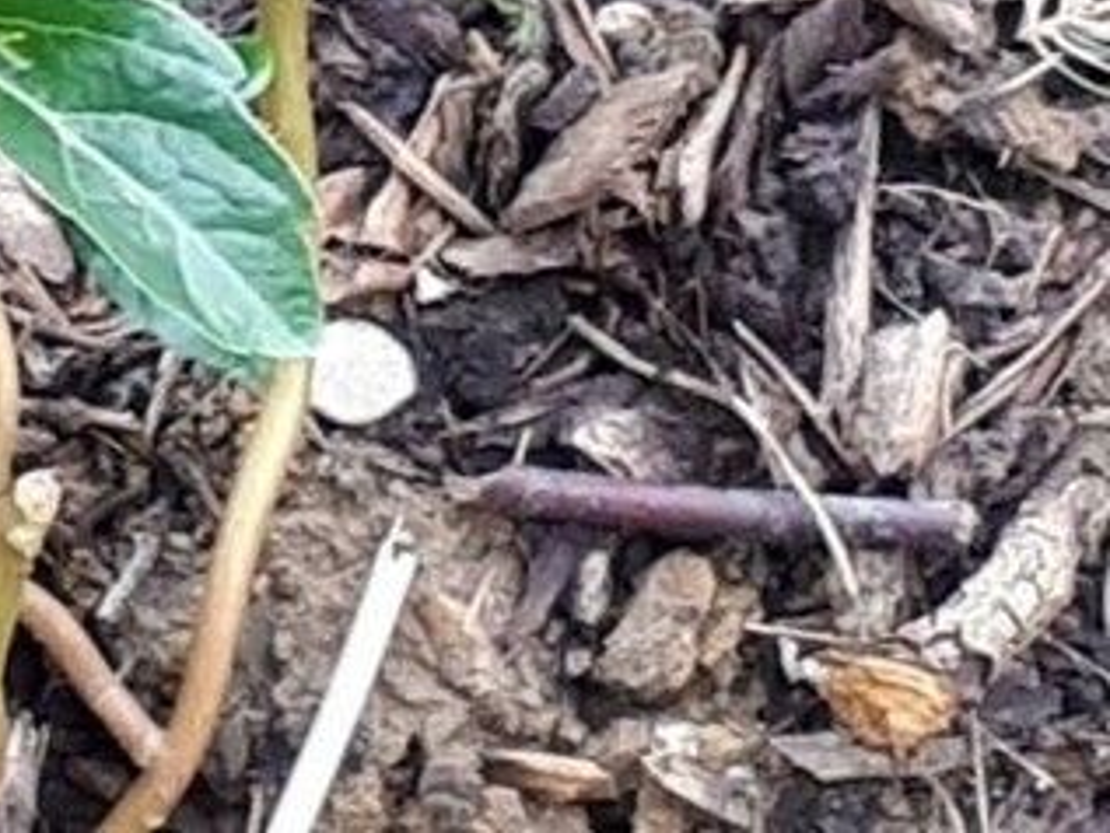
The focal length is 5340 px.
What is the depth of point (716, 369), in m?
0.739
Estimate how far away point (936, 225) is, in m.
0.752
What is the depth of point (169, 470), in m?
0.733
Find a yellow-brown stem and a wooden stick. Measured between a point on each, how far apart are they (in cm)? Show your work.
Yellow-brown stem: pixel (278, 393), depth ≈ 68.2 cm
Wooden stick: pixel (723, 512), depth ≈ 72.5 cm
Gap across the image ≈ 6.6 cm
Depth gap = 72.5 - 68.2 = 4.3 cm
Total distance = √(gap across the image² + depth gap²) = √(6.6² + 4.3²) = 7.9 cm
